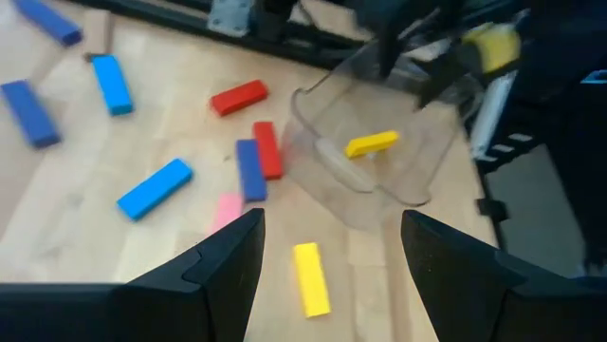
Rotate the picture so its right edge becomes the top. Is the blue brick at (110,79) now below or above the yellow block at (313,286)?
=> below
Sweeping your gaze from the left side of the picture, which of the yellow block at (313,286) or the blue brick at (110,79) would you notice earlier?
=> the blue brick
